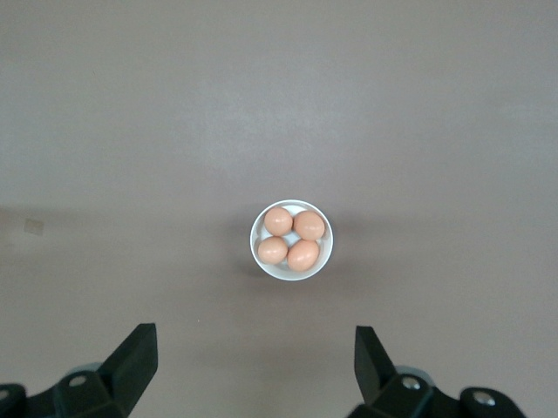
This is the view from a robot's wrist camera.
Compute the depth of the bowl at (x=289, y=273) in camera coordinates. Answer in cm. -> About 49.8 centimeters from the camera.
Please tell me the depth of the spot at (x=144, y=341) as seen from the camera. Answer in cm. -> I'd estimate 13.5 centimeters.
Checking: how far is the spot at (x=187, y=306) from my camera right now? Answer in cm. -> Roughly 55.0 centimeters.
